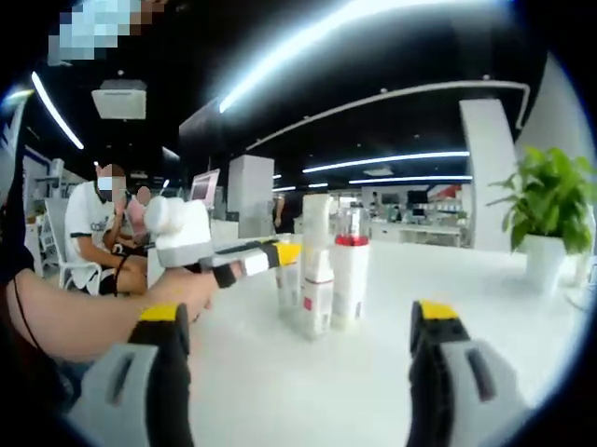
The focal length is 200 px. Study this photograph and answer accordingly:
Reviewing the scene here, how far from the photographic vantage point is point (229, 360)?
0.533 ft

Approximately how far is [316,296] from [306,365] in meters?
0.082

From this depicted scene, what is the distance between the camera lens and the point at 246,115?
3.348 metres

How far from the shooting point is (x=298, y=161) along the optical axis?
5.601 m

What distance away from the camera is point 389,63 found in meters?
1.603

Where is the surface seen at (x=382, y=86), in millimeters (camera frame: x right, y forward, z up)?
(1190, 2068, 1879)

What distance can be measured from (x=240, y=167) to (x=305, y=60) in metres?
3.834

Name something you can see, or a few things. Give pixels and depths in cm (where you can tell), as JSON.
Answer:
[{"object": "red-banded bottle", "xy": [351, 265], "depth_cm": 23.2}, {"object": "tube", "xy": [316, 270], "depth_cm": 21.2}, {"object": "potted plant", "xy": [550, 209]}]

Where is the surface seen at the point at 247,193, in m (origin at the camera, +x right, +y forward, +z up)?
(-1.364, 5.187, 0.741)

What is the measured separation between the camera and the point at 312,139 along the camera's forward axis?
4.289m

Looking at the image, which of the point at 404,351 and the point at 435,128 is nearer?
the point at 404,351

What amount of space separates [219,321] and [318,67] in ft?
9.095

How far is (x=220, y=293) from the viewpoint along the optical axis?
1.143 feet

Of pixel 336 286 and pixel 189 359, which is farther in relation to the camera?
pixel 336 286

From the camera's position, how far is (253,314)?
0.282 m

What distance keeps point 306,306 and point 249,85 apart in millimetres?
2726

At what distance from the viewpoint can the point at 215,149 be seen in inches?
40.13

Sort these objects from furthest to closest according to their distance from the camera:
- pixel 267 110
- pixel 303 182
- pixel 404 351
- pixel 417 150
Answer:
pixel 303 182 > pixel 417 150 > pixel 267 110 > pixel 404 351
